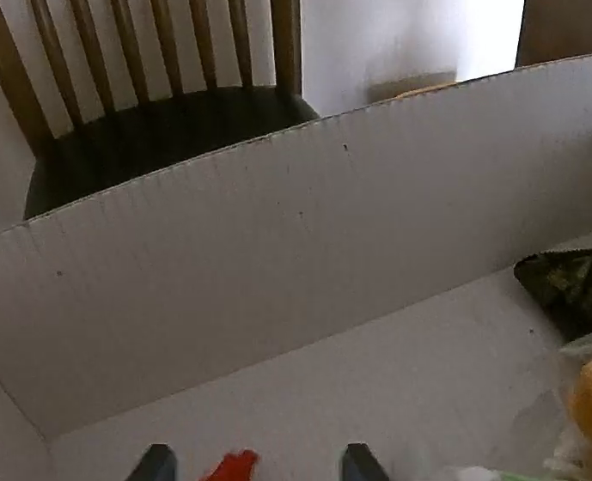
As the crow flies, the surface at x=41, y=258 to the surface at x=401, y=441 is fourteen centimetres.
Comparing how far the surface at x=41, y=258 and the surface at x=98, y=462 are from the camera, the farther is the surface at x=98, y=462.
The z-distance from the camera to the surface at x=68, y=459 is twenty-three centimetres.
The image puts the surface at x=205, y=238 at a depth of nineteen centimetres.
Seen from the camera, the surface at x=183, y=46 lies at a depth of ninety-one centimetres.
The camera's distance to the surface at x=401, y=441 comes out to twenty-three centimetres.
